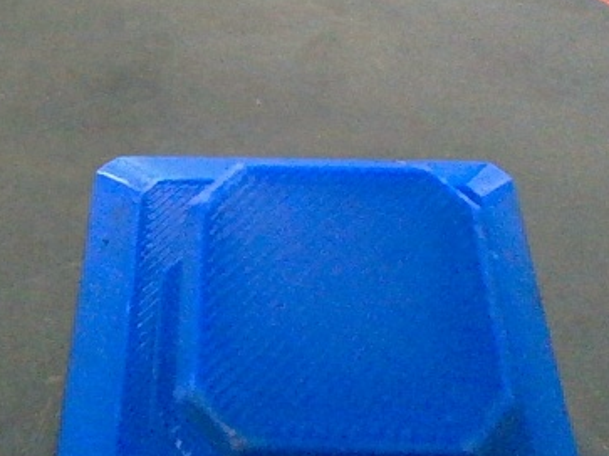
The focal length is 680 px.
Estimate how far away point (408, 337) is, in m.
0.065
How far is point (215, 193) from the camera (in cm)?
7.0
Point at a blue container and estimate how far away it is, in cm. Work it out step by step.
Pixel: (312, 371)
Opposite edges: (71, 357), (552, 357)
Size in pixels = 552 - 71 = 481 px
Real size: about 4.7 cm
Distance = focal length * real size / size in pixels = 680 * 4.7 / 481 = 6.6 cm
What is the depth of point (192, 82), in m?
0.704
